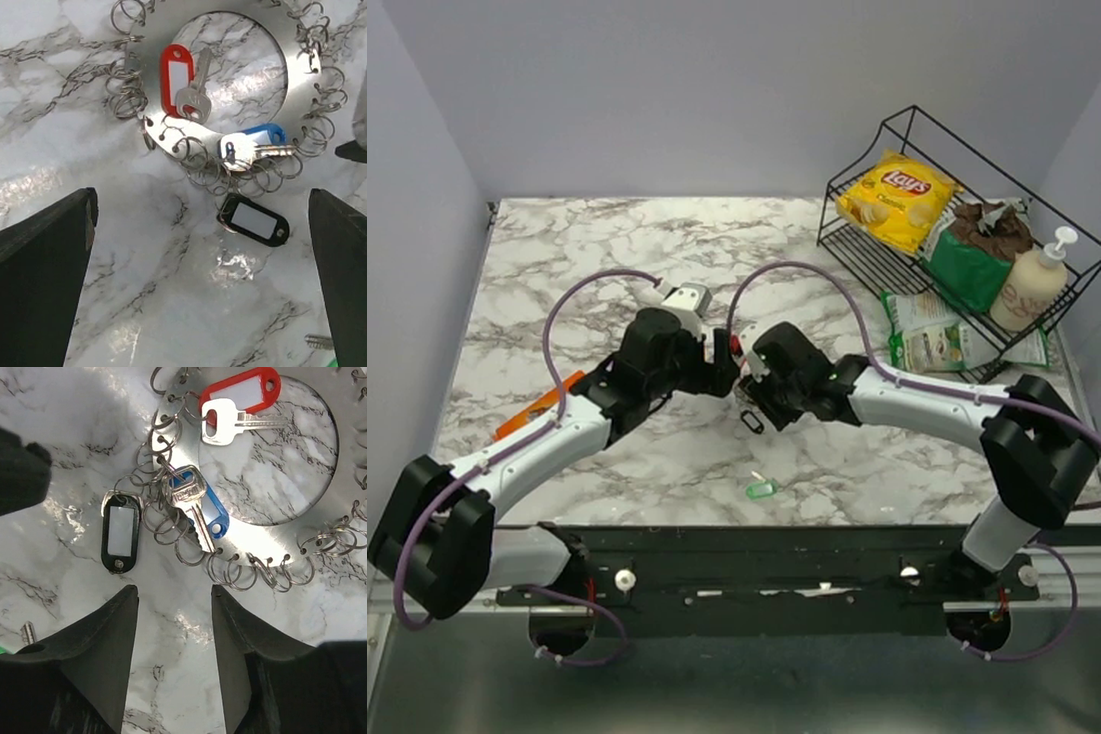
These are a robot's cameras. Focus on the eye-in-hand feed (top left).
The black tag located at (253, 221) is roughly 0.022 m across.
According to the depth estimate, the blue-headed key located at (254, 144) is 0.287 m from the camera.
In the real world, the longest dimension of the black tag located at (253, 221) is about 0.050 m.
